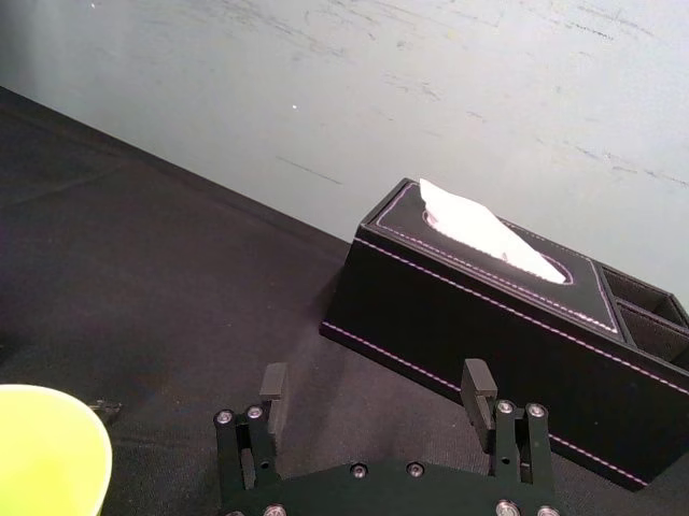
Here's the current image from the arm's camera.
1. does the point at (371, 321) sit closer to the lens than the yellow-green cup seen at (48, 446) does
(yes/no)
No
